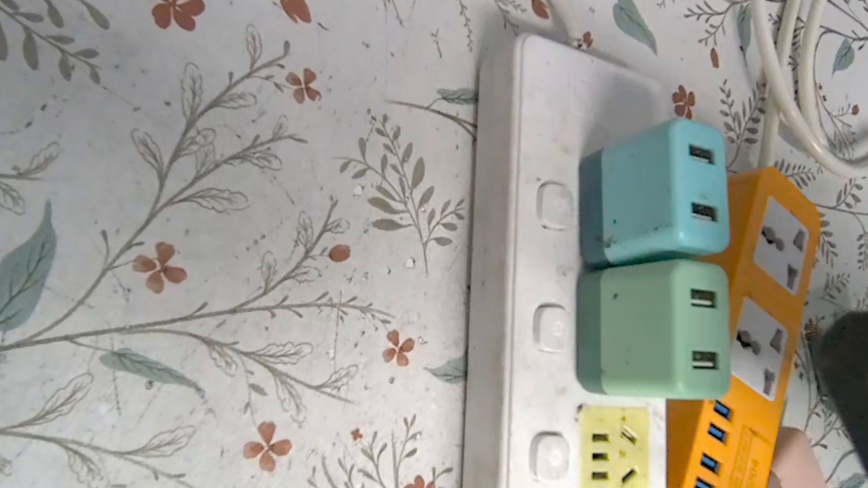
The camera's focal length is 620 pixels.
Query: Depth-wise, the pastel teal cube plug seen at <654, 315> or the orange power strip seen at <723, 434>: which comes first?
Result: The pastel teal cube plug is closer.
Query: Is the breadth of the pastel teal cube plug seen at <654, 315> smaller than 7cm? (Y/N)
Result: Y.
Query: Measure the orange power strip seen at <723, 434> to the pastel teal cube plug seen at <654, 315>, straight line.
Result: Around 10.2cm, point to point.
